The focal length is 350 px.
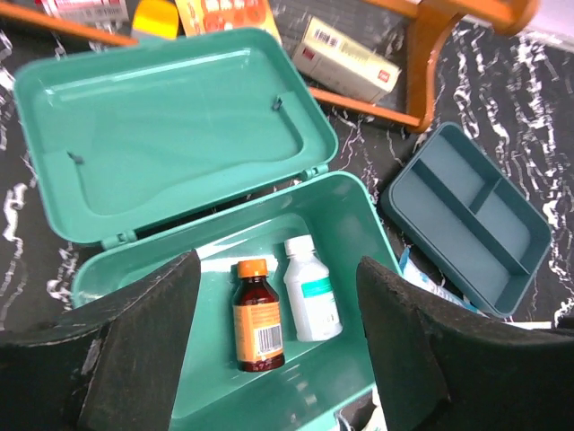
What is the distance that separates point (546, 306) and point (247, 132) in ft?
1.518

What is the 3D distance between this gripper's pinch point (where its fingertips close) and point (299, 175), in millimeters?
136

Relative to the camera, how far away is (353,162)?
424 mm

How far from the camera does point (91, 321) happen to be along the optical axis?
0.256 feet

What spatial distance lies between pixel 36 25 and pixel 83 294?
0.281 m

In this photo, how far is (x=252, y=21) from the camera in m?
0.399

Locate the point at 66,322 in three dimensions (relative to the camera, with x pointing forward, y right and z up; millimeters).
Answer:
(77, -47, -23)

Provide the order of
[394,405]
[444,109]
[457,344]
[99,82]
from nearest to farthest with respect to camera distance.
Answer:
[457,344] < [394,405] < [99,82] < [444,109]

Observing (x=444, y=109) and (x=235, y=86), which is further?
(x=444, y=109)

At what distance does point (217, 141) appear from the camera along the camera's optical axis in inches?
11.48

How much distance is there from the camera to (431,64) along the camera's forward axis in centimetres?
43.2

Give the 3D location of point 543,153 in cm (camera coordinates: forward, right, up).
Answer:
(52.1, 39.4, 9.6)

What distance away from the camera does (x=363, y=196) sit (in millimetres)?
276

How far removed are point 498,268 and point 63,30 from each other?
562 mm

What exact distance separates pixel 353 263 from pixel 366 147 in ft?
0.582

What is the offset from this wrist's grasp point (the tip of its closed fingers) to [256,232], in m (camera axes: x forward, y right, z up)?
(0.220, -0.024, 0.004)

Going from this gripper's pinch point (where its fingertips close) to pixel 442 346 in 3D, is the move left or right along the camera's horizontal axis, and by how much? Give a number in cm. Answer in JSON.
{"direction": "right", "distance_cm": 3.4}

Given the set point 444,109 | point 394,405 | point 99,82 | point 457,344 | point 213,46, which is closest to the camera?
point 457,344

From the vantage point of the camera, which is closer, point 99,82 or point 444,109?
point 99,82

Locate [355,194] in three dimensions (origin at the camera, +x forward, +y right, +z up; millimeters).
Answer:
(284, 60, 19)

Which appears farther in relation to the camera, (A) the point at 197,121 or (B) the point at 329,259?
(B) the point at 329,259

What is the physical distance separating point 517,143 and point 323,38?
0.341 m

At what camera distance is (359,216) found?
0.952 feet

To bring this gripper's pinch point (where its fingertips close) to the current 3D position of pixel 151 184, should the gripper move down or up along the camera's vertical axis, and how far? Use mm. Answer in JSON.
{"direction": "up", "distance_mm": 44}

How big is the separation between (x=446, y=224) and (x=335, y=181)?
0.762 feet

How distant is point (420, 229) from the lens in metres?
0.429

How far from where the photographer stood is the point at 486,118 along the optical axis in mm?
502
